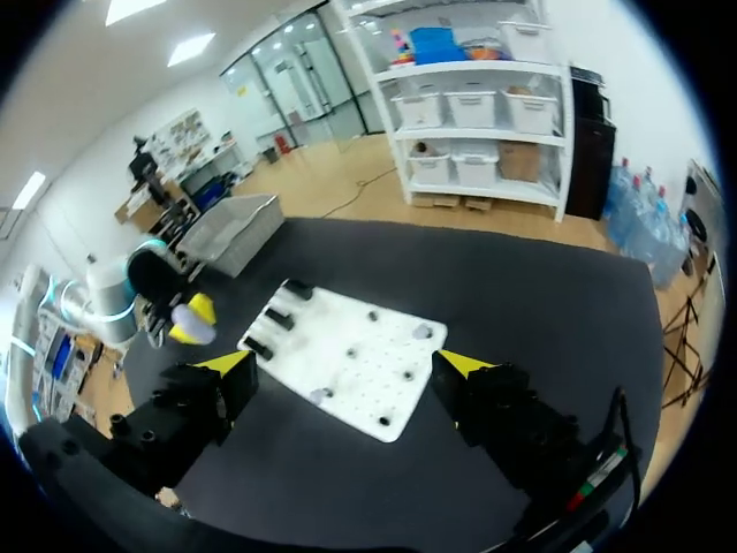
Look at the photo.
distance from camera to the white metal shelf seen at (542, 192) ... 1.173 meters.
